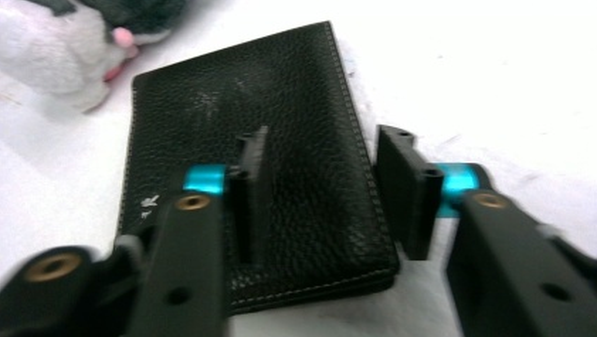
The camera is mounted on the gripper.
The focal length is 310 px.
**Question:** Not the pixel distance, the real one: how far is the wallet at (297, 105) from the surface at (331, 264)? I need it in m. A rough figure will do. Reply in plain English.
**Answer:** The distance of the wallet at (297, 105) from the surface at (331, 264) is about 0.06 meters.

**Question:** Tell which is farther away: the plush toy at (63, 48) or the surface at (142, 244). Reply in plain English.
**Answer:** Between the plush toy at (63, 48) and the surface at (142, 244), the more distant from the lens is the plush toy at (63, 48).

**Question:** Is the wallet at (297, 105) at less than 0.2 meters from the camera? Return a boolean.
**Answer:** true

